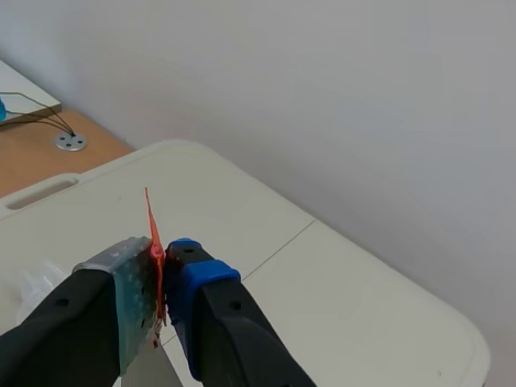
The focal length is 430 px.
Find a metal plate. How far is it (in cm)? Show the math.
Position in the image: (66, 142)
Edge pixels: (54, 139), (84, 144)
Size in pixels = √((84 − 54)² + (144 − 139)²) = 30 px
True size ≈ 7.1 cm
Distance = focal length × true size ÷ size in pixels = 430 × 7.1 ÷ 30 = 101.8 cm
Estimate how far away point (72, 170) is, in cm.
94.5
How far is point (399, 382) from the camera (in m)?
0.46
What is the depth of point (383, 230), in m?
0.70
